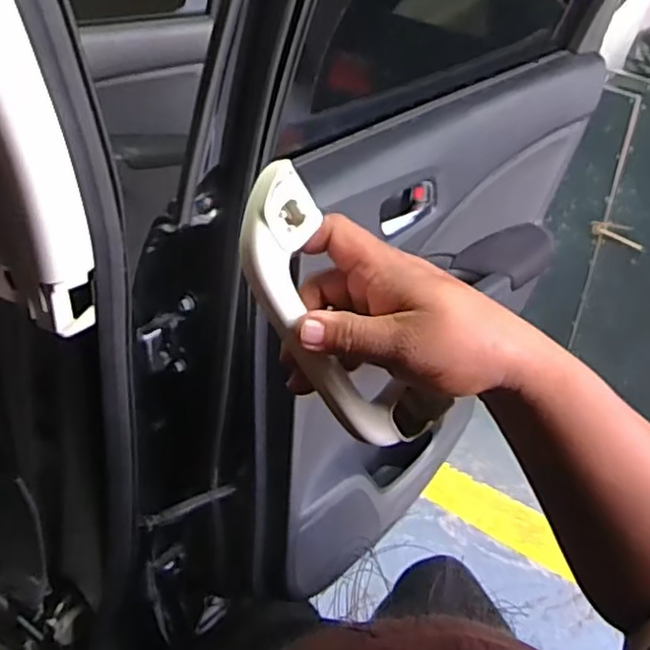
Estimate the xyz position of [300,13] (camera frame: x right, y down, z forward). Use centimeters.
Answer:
(-2.0, -25.5, 54.4)

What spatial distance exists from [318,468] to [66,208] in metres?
0.52

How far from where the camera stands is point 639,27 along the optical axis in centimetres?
170.6

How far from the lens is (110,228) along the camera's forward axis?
0.55 m

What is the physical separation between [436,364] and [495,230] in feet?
2.61

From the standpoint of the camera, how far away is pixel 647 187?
170.6 centimetres

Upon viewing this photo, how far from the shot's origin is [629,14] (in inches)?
66.90

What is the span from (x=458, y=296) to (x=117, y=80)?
1.20 meters

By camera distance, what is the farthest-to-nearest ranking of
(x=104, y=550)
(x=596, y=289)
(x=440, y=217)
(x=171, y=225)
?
(x=596, y=289) → (x=440, y=217) → (x=104, y=550) → (x=171, y=225)

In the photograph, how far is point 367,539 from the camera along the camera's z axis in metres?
1.02

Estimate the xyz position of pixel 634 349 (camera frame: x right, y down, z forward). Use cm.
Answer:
(85.7, 6.7, 184.2)

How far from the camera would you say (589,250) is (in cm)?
191.4

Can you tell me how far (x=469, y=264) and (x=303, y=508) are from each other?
44.6 cm

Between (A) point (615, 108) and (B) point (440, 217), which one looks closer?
(B) point (440, 217)

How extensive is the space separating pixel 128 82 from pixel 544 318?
1402 mm

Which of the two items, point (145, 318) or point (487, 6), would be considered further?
point (487, 6)

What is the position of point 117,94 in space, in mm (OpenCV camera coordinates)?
(-426, -475, 1368)

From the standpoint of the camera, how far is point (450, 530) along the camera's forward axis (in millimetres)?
1667

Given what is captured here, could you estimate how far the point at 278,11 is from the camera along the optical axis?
530 mm

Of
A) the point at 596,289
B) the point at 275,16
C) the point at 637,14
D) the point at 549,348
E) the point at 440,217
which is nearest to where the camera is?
the point at 549,348

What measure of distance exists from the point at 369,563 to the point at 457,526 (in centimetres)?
24.5

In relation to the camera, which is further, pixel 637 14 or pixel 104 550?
pixel 637 14

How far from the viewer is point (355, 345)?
1.197 ft
